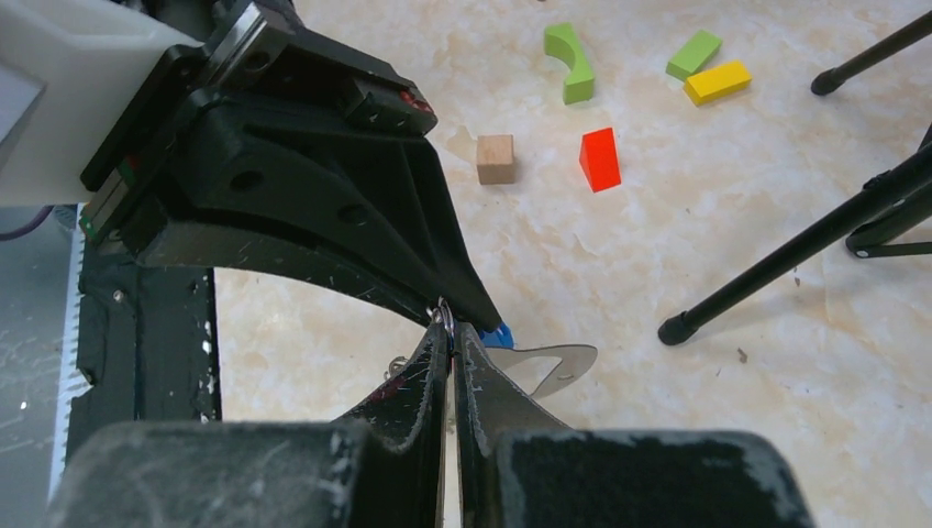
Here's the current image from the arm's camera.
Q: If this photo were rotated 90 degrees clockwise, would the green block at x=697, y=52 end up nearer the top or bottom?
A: bottom
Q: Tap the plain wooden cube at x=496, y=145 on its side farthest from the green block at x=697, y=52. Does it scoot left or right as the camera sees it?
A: right
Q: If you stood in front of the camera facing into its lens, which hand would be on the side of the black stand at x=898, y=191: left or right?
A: left
